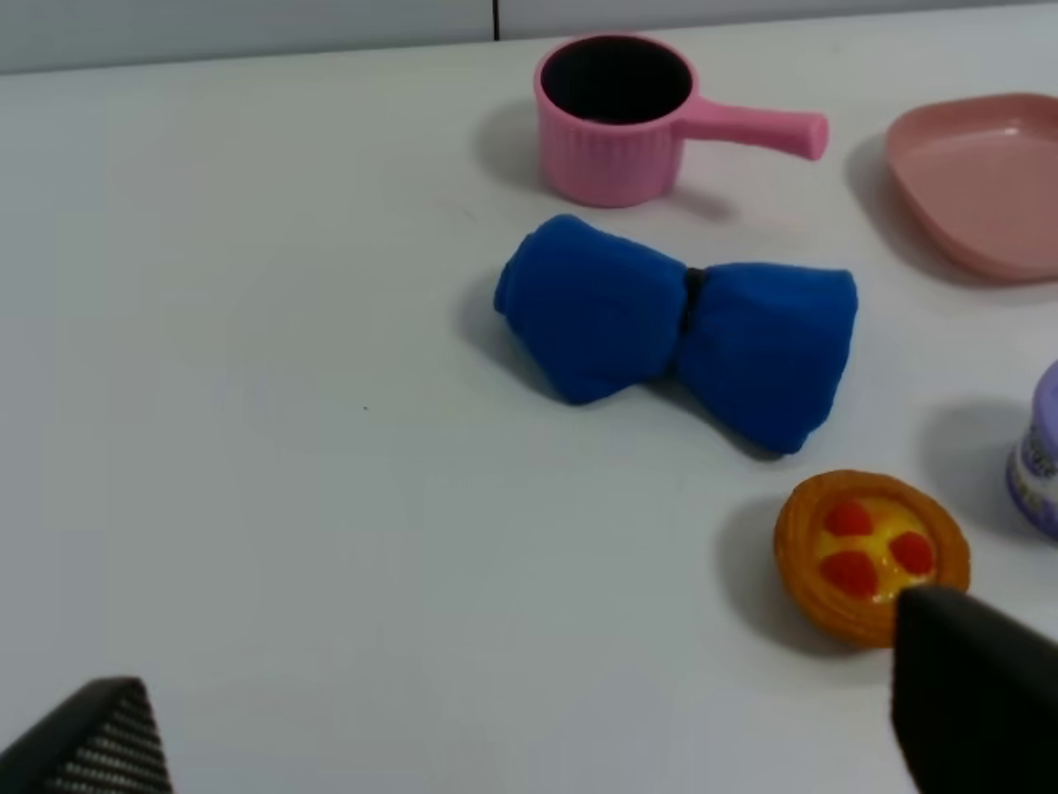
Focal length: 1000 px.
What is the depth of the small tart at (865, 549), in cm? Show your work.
Physical size ≈ 7.0 cm
Endpoints: (795, 603), (931, 500)
Size in the image = √((931 - 795)² + (603 - 500)²) = 171 px
Distance = focal length · physical size / size in the image = 1000 · 7.0 / 171 = 40.9 cm
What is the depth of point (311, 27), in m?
0.70
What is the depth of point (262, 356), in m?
0.52
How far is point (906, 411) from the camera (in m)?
0.48
